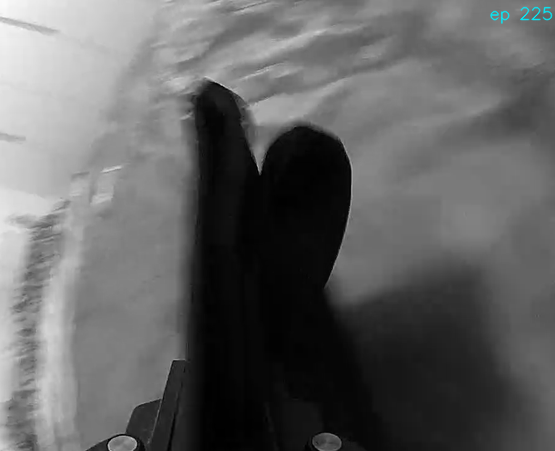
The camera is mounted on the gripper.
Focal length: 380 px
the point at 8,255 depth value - 1.63 m.
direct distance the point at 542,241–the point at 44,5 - 2.37 m.
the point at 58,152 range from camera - 2.22 m.
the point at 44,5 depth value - 1.60 m.
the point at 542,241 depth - 0.15 m.
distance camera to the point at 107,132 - 1.29 m.
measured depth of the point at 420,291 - 0.20 m.
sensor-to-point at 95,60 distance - 1.94 m.
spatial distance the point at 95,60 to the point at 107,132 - 1.01 m.
